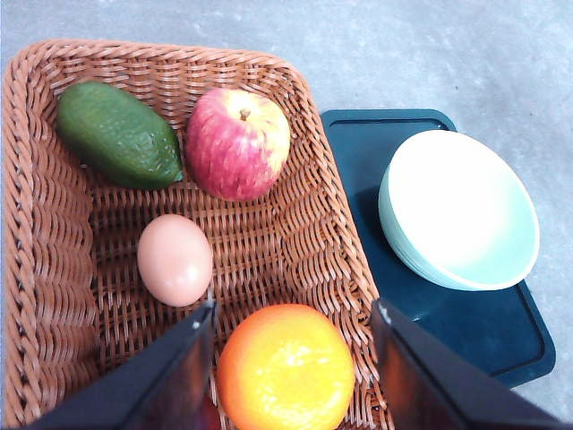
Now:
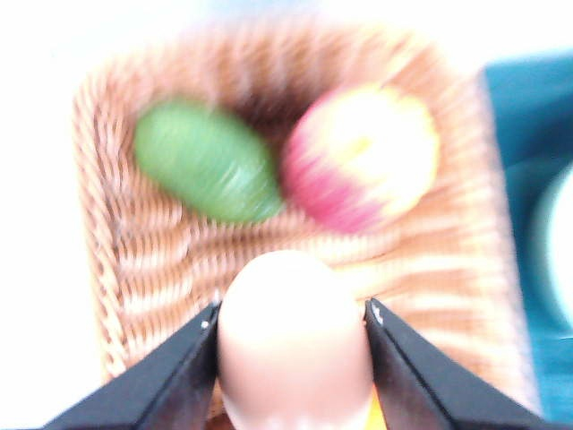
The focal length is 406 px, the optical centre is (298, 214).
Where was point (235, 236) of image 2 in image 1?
[136, 205]
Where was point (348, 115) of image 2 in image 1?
[233, 93]
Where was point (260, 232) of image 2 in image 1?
[160, 203]
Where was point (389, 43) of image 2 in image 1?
[260, 65]
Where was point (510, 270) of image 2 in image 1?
[360, 243]
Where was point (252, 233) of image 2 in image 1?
[152, 203]
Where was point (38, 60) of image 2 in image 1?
out of view
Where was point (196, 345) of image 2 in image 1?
on the gripper
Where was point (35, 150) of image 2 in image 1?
out of view
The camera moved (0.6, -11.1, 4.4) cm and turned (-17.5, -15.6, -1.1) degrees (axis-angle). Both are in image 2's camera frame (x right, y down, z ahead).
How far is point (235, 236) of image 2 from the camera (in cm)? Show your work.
Same point in image 1: (136, 205)
Lens distortion: small
Corrected for the turn = (136, 205) rotated by (17.5, 15.6, 1.1) degrees = (251, 78)
Shift in y = 78 - 236 = -158 px
Pixels from centre = 78 - 214 = -136 px
Depth = (focal length × move down - pixels from centre × move ahead) / shift = (406 × (-11.1) - (-136) × 4.4) / (-158) = (-4506.6 - (-598.4)) / (-158) = -3908.2 / (-158) = 24.7 cm
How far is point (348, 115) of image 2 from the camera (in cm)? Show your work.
Same point in image 1: (233, 93)
Lens distortion: small
Corrected for the turn = (233, 93) rotated by (17.5, 15.6, 1.1) degrees = (348, -60)
Shift in y = -60 - 115 = -175 px
Pixels from centre = -60 - 214 = -274 px
Depth = (focal length × move down - pixels from centre × move ahead) / shift = (406 × (-11.1) - (-274) × 4.4) / (-175) = (-4506.6 - (-1205.6)) / (-175) = -3301 / (-175) = 18.9 cm
